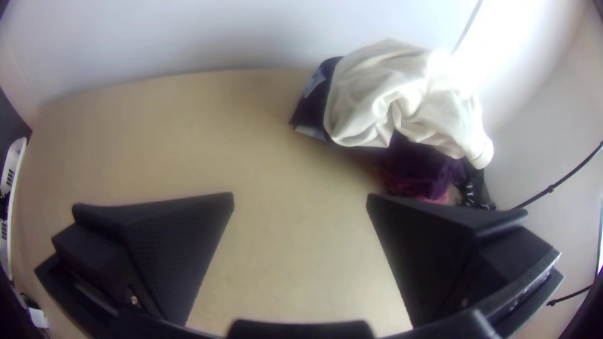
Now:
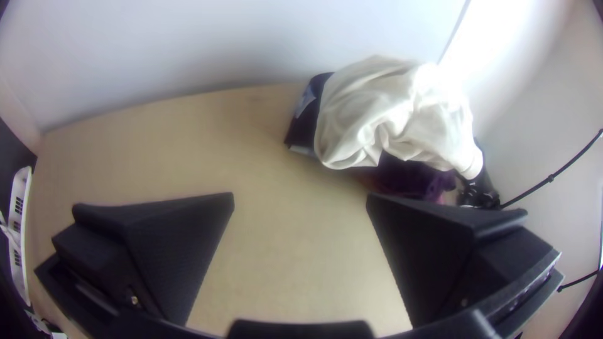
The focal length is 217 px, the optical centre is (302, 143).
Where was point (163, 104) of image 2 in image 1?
[166, 80]
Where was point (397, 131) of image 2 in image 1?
[410, 111]
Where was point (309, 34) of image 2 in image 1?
[320, 24]
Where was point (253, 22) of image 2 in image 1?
[265, 7]
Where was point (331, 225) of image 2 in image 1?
[333, 212]
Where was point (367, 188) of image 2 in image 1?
[373, 178]
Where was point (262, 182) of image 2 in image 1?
[263, 163]
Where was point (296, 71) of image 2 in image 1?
[302, 56]
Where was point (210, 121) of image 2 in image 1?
[213, 98]
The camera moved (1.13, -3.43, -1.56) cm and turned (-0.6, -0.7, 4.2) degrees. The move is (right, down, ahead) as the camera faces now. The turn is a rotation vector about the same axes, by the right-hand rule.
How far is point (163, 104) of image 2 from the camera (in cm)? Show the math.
Match in image 1: (166, 80)
Lens distortion: too large to triangulate
Estimated depth: about 43.0 cm
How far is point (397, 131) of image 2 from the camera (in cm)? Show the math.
Match in image 1: (410, 111)
Lens distortion: too large to triangulate
Estimated depth: about 23.8 cm
